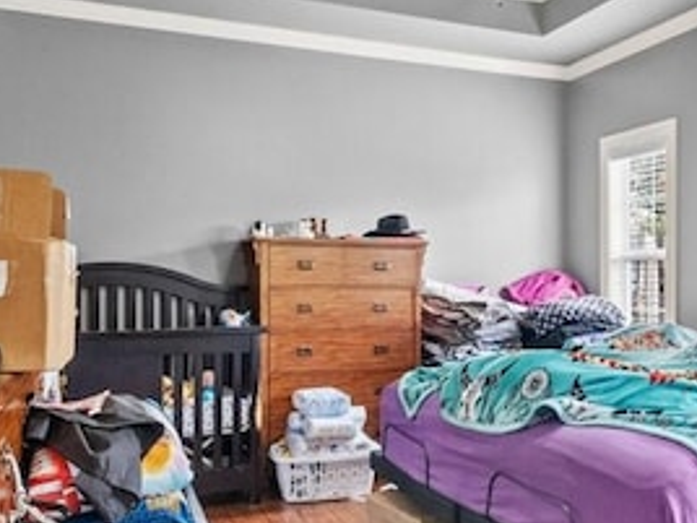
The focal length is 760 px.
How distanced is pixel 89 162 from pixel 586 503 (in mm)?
3336

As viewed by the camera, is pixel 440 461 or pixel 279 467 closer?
pixel 440 461

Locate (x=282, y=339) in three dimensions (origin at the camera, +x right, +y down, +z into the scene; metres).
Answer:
(-0.33, 0.42, 4.07)

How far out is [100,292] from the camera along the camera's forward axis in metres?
4.11

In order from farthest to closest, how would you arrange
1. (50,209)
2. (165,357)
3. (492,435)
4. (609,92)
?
(609,92), (165,357), (492,435), (50,209)

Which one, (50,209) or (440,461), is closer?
(50,209)

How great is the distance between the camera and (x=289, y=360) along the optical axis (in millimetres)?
4076

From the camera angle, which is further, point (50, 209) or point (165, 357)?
point (165, 357)

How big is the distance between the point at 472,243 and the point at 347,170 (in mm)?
972

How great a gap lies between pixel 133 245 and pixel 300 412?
1.34 meters

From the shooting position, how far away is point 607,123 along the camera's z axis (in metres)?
4.77

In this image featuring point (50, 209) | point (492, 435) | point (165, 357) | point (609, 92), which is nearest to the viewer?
point (50, 209)

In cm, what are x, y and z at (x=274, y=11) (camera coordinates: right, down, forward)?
(-38, -135, 430)

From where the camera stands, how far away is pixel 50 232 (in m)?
1.86

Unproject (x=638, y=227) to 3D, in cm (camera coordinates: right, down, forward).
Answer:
(184, -21, 465)

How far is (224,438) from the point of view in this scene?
396 centimetres

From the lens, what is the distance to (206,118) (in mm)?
4485

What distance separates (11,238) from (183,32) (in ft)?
10.6

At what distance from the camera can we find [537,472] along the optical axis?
2.08m

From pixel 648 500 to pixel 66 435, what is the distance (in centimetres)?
138

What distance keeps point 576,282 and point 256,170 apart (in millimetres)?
2193

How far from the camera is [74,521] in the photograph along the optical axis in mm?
1856

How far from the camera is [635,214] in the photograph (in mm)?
4676
